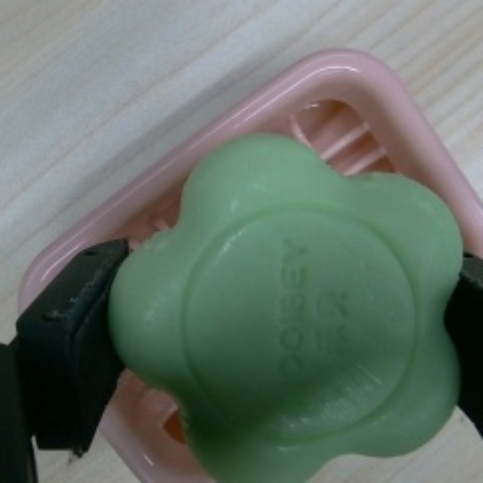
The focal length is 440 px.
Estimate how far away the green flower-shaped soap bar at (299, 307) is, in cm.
7.7
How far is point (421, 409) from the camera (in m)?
0.076
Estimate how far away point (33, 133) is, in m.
0.144
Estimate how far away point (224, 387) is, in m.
0.073
